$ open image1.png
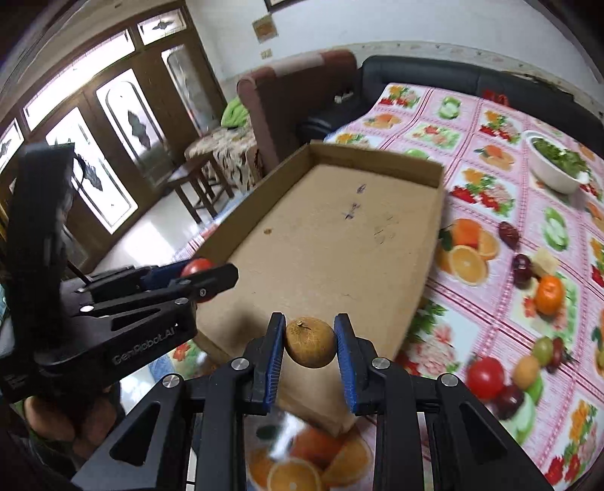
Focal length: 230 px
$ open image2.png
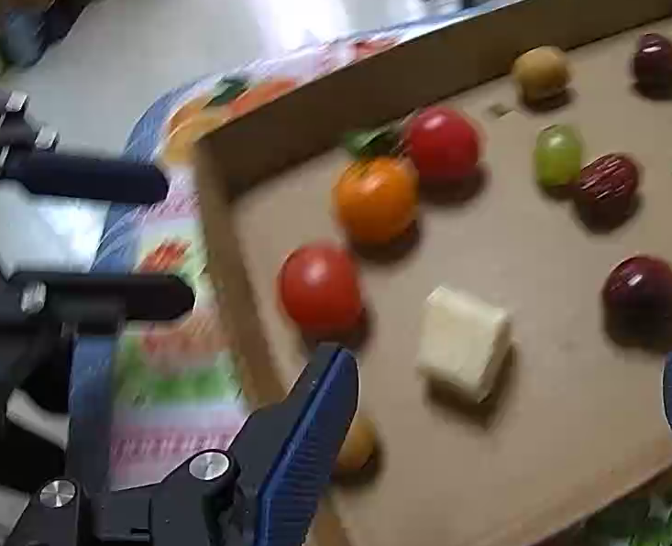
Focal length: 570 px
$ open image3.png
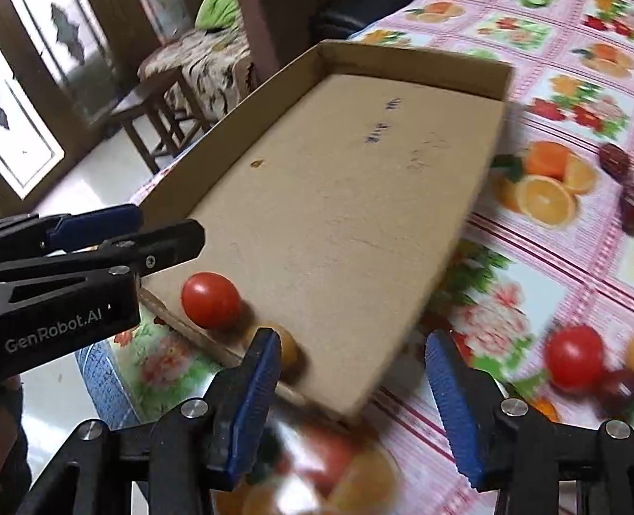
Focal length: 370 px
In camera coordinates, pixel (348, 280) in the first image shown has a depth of 21.0 centimeters.
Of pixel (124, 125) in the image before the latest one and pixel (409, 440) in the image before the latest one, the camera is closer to pixel (409, 440) in the image before the latest one.
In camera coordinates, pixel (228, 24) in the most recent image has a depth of 200.4 centimeters.
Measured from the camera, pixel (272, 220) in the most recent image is 25.6 centimeters away.
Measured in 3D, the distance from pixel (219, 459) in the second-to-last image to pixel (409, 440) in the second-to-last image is 11.2 centimeters.
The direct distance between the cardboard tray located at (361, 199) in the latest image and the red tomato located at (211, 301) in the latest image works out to 11.9 centimeters.
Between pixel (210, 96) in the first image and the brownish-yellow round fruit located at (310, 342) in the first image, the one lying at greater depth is pixel (210, 96) in the first image.
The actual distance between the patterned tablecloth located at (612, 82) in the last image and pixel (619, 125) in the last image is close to 8.2 centimeters.
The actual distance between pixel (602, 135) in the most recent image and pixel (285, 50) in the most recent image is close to 132.8 centimeters.
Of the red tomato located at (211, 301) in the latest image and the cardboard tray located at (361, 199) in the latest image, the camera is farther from the cardboard tray.
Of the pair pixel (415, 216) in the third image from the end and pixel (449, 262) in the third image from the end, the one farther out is pixel (415, 216) in the third image from the end.
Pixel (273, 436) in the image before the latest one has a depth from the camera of 9.6 centimeters.
